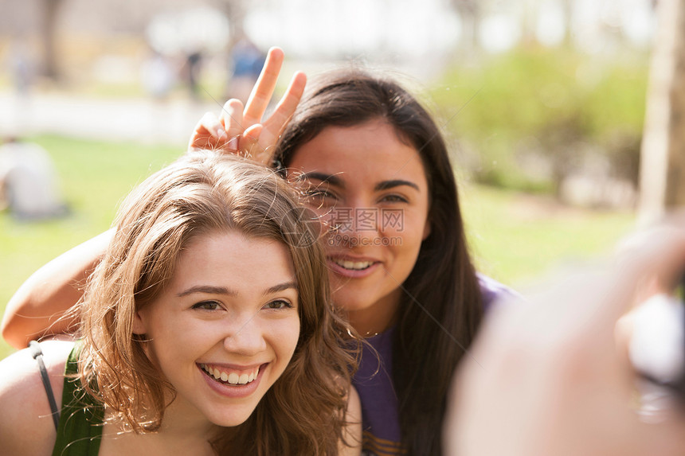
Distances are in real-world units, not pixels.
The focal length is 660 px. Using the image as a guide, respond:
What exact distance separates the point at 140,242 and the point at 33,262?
4.74m

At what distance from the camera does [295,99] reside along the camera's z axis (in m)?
2.40

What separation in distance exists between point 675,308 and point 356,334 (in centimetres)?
174

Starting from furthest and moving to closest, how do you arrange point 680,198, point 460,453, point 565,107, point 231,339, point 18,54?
1. point 18,54
2. point 565,107
3. point 680,198
4. point 231,339
5. point 460,453

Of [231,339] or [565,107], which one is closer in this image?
[231,339]

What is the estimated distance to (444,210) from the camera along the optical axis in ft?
8.71

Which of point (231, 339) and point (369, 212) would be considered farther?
point (369, 212)

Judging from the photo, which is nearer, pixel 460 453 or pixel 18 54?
pixel 460 453

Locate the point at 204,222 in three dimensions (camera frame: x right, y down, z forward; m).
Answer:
(-0.37, -0.01, 1.75)

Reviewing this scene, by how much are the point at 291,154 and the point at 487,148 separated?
8079 mm

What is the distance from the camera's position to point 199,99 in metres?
17.0

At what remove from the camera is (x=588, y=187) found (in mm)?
9820

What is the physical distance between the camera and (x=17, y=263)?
233 inches

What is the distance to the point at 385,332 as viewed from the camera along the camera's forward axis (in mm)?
2590

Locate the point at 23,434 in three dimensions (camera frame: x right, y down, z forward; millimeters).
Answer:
(-859, 557, 1777)

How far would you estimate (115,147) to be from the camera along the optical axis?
11.9 m

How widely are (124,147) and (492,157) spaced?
6.48m

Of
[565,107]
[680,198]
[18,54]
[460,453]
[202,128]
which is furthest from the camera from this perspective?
[18,54]

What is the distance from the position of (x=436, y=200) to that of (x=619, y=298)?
2131mm

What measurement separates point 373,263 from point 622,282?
5.97 ft

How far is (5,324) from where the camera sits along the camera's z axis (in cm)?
212

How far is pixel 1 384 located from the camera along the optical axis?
180 centimetres

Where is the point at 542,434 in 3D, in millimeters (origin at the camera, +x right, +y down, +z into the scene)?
(162, 167, 533)
